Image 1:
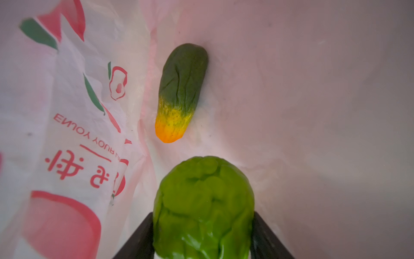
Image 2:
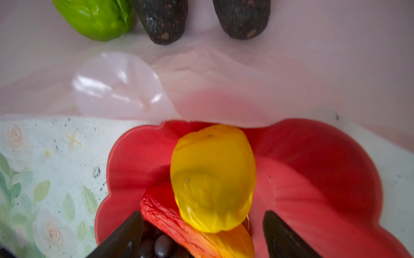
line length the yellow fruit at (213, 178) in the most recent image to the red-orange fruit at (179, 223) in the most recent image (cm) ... 7
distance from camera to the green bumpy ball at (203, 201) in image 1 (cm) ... 8
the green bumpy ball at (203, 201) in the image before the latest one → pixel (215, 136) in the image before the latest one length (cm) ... 11
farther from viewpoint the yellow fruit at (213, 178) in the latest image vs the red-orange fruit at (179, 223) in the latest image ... red-orange fruit
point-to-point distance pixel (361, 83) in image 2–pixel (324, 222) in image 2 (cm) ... 11
